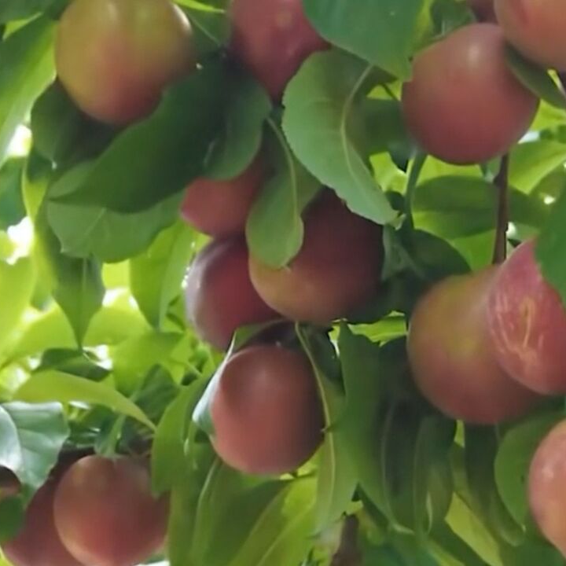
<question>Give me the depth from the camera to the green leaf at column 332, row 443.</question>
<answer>0.570 metres.</answer>
